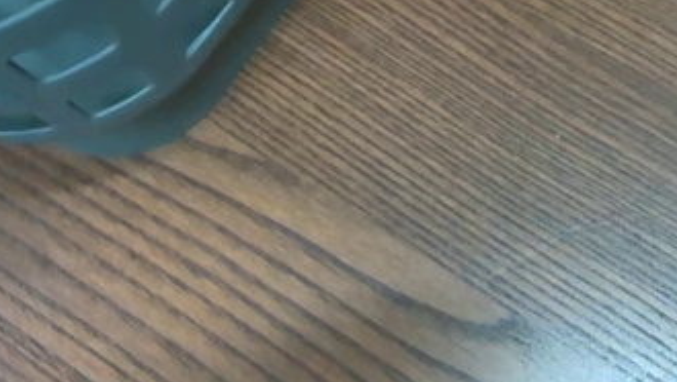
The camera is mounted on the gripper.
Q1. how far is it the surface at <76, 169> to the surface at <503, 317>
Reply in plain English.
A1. The straight-line distance between the surface at <76, 169> and the surface at <503, 317> is 14.0 cm.

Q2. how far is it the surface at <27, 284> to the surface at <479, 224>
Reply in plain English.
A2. The straight-line distance between the surface at <27, 284> and the surface at <479, 224> is 13.6 cm.

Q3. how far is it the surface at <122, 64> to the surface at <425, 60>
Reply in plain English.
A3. The straight-line distance between the surface at <122, 64> and the surface at <425, 60> is 9.9 cm.

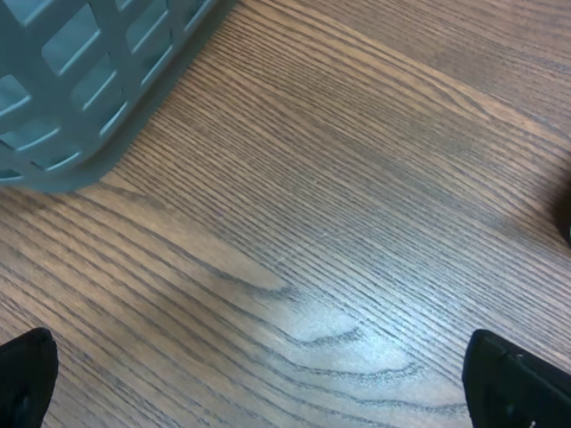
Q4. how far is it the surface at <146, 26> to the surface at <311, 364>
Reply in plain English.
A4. The straight-line distance between the surface at <146, 26> and the surface at <311, 364> is 16.8 cm.

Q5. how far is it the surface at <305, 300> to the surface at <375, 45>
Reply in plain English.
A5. The straight-line distance between the surface at <305, 300> and the surface at <375, 45> is 16.5 cm.

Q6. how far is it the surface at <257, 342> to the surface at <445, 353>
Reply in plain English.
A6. The straight-line distance between the surface at <257, 342> and the surface at <445, 353> is 9.0 cm.

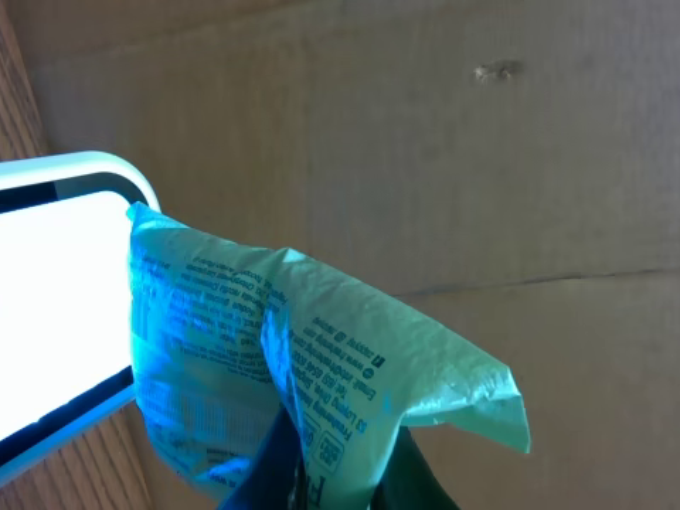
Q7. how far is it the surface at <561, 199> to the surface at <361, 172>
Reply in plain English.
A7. The straight-line distance between the surface at <561, 199> and the surface at <361, 172> is 9.2 cm.

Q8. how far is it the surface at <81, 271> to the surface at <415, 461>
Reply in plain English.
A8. The straight-line distance between the surface at <81, 271> and the surface at <415, 461> is 12.6 cm.

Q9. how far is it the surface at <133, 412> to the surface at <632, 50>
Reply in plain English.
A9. The straight-line distance between the surface at <133, 412> and the surface at <632, 50> is 31.4 cm.

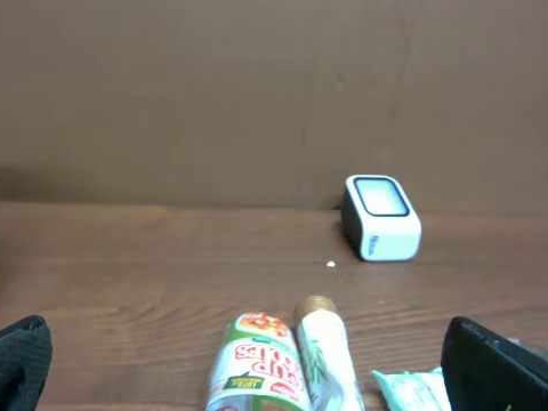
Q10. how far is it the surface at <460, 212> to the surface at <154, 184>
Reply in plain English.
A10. The straight-line distance between the surface at <460, 212> and the surface at <154, 184> is 57.3 cm.

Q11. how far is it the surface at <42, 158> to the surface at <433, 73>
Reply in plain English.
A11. The straight-line distance between the surface at <42, 158> and the surface at <433, 73> is 65.1 cm.

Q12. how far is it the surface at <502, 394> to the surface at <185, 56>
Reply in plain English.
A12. The straight-line distance between the surface at <502, 394> and the surface at <185, 56> is 57.0 cm.

